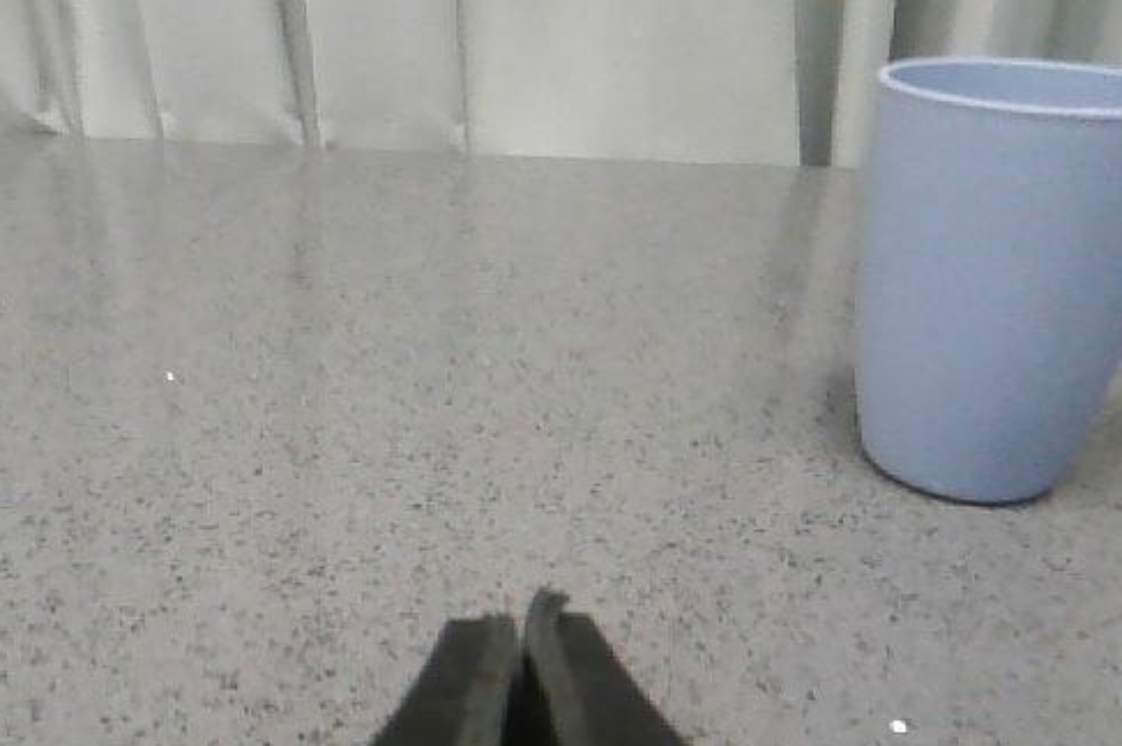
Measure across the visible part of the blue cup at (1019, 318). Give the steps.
Physical size ≈ 12.0 cm
Edge pixels: (996, 502), (1051, 63)
Size in the image = √((1051 - 996)² + (502 - 63)²) = 442 px
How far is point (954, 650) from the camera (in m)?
0.250
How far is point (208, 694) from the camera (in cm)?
23.0
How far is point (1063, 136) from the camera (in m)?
0.248
